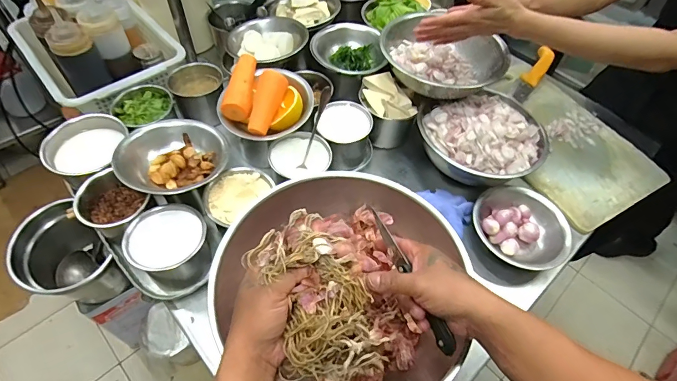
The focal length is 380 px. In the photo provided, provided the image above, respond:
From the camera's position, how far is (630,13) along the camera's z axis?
5.534 feet

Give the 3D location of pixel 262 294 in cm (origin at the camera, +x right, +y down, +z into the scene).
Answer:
(-7.1, 9.8, 36.1)

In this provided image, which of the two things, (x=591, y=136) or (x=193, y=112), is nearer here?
(x=193, y=112)

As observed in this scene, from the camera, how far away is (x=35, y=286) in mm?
890

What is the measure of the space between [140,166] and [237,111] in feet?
0.539

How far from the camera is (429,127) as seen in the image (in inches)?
26.08

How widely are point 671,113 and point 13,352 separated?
1948 millimetres

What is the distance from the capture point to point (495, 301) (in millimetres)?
360

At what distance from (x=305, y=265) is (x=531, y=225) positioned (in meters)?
0.416

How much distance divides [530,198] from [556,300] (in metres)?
1.175

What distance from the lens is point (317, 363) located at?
369mm

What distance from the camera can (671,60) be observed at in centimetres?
59.3

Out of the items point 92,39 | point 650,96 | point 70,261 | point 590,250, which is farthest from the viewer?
point 590,250

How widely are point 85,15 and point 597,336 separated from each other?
6.286 feet

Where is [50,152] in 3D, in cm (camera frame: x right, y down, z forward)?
(-42.9, -5.7, 57.0)

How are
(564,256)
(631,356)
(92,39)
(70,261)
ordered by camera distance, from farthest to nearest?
1. (631,356)
2. (70,261)
3. (92,39)
4. (564,256)

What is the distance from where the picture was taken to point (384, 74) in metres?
0.692

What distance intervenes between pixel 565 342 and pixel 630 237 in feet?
5.616

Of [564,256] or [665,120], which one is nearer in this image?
[564,256]

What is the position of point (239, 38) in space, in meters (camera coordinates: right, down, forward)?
(-0.188, -0.289, 0.725)

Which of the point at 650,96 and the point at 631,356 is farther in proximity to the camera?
the point at 631,356

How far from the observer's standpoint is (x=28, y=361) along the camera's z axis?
127.9cm

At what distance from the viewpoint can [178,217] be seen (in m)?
0.548
